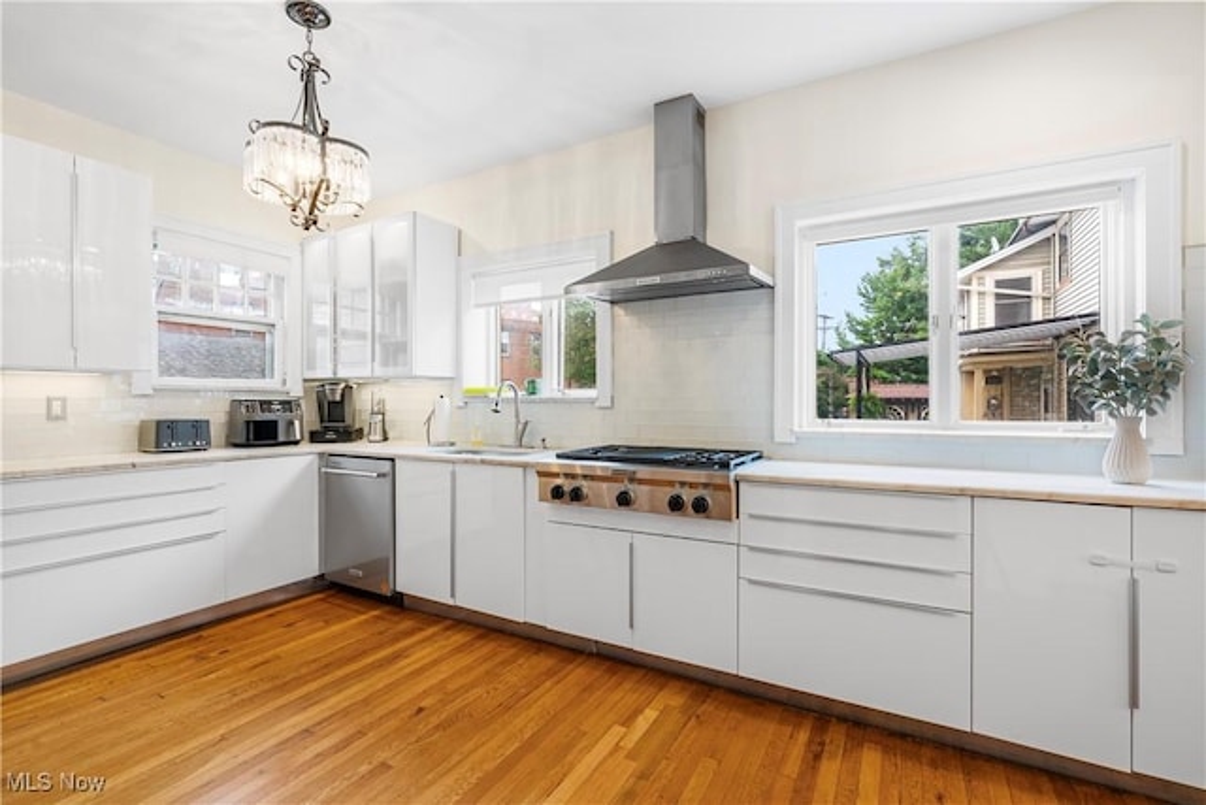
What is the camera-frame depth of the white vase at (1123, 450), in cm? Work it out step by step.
Edges: (1126, 416), (1126, 484)
Physical size across the view ~ 22.8 cm
Size in the image = 484 - 416 = 68 px
Focal length ~ 560 px
Depth = focal length * physical size / size in the image = 560 * 22.8 / 68 = 187.8 cm
